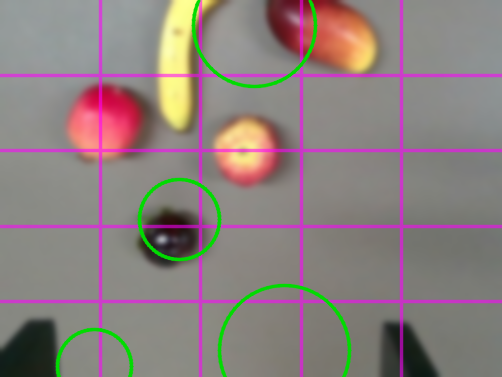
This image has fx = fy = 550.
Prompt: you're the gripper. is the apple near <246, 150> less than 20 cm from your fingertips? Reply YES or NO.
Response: NO

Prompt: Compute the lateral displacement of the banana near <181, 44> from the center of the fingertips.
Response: left 6.6 cm

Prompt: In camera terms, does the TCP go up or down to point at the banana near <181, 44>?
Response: up

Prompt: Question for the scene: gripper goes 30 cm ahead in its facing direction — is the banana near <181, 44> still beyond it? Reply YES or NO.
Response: YES

